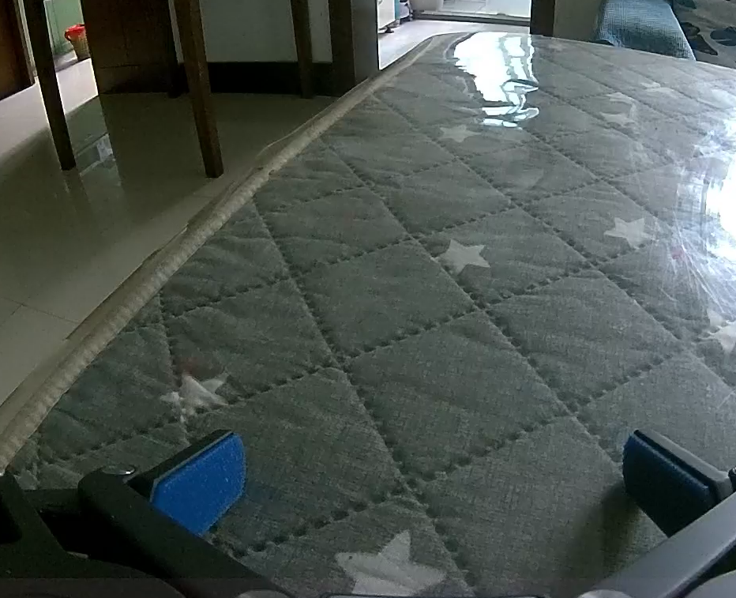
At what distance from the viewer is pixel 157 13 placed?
86.83 inches

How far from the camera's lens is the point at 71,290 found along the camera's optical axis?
1340 millimetres

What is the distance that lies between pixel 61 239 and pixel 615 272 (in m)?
1.67

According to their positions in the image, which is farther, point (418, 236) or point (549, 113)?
point (549, 113)

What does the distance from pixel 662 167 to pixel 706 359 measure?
14.5cm

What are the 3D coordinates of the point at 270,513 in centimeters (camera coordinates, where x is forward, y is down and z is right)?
(13.9, 5.3, -2.5)

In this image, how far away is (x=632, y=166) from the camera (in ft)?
0.89

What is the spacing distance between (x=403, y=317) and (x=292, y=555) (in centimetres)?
8.9

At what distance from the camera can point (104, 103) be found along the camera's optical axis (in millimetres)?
2488

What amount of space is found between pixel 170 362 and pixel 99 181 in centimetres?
187.1

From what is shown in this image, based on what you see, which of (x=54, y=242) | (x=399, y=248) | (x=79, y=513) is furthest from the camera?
(x=54, y=242)

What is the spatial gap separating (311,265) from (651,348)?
0.12m

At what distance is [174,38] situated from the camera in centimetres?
226.3

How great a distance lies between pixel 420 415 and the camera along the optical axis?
16.1 centimetres

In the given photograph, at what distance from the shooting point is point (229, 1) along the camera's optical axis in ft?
6.84

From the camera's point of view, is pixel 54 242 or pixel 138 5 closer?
pixel 54 242

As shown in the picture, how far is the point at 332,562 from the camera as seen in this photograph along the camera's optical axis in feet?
0.42

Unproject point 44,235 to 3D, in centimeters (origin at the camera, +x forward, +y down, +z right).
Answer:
(157.6, -18.8, -98.0)

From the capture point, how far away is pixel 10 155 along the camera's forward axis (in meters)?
2.16

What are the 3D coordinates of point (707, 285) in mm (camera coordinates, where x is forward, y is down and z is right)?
(194, -5, 126)

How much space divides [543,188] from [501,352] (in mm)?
110

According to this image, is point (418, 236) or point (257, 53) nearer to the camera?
point (418, 236)

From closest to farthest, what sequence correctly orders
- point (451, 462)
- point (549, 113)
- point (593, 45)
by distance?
1. point (451, 462)
2. point (549, 113)
3. point (593, 45)
